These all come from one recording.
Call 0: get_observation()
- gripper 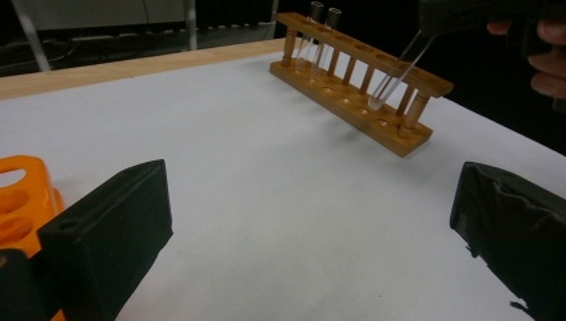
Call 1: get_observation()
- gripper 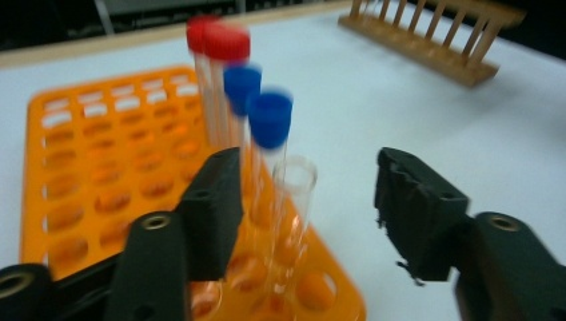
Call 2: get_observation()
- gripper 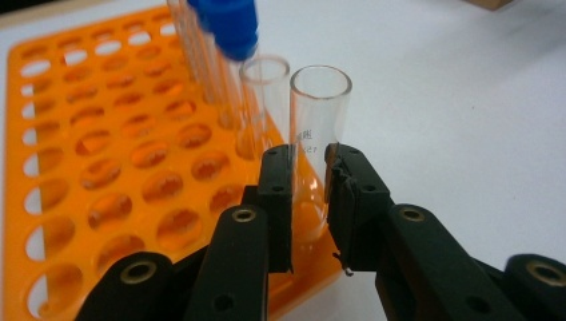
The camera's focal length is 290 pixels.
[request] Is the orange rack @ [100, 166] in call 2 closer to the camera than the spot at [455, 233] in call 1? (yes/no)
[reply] No
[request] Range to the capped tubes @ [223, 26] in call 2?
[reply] 8.5 cm
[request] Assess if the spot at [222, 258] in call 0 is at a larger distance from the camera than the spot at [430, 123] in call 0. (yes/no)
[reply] No
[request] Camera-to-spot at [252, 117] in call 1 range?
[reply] 10.0 cm
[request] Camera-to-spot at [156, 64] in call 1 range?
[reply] 35.4 cm
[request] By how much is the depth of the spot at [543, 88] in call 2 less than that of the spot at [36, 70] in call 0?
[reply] 122.1 cm
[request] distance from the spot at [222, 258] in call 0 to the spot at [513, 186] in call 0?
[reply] 18.0 cm
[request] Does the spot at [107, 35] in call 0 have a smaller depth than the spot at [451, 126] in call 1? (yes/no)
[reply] No
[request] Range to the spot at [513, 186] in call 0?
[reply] 6.8 cm
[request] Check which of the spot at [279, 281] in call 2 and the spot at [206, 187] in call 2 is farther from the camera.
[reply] The spot at [206, 187] in call 2
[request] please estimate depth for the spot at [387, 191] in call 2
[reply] 7.6 cm
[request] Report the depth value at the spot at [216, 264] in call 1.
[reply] 7.6 cm
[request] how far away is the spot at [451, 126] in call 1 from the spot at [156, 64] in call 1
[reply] 34.6 cm
